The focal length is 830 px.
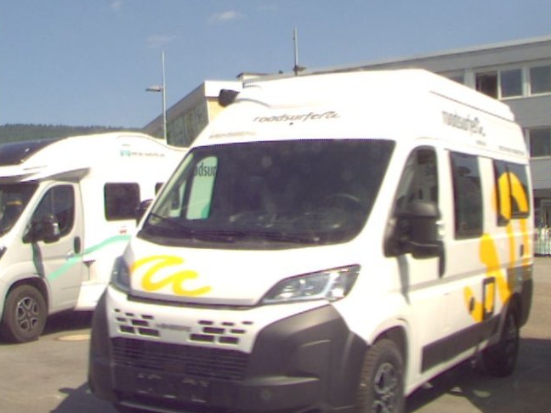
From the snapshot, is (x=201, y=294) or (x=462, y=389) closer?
(x=201, y=294)

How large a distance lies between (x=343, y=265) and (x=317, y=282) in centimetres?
18

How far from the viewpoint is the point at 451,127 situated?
6.61 meters

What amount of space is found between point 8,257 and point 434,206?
6518 millimetres

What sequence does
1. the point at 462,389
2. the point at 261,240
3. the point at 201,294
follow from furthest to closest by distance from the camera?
the point at 462,389, the point at 261,240, the point at 201,294

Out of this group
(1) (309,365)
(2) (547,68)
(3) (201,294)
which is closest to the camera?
(1) (309,365)

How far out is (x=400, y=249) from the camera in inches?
213

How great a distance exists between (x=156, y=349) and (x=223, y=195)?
2.11 metres

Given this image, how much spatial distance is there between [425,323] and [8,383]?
397 cm

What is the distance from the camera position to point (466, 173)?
7.38 meters

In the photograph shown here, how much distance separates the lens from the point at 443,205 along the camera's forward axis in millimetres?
6244

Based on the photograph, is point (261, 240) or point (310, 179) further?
point (310, 179)

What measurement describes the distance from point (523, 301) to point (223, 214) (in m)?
3.49

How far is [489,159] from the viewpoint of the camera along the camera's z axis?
7538mm

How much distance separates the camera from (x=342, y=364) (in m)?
4.81

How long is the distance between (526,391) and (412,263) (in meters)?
2.79

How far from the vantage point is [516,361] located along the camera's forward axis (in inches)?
334

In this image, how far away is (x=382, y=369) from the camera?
5124 mm

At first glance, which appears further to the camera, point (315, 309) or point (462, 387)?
point (462, 387)

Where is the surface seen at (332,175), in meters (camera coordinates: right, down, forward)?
(0.61, -0.32, 9.20)

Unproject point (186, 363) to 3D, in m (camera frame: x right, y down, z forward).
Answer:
(-0.54, 0.91, 4.99)

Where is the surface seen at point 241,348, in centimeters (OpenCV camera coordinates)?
(-20, 79, 479)

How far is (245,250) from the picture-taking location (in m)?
5.26
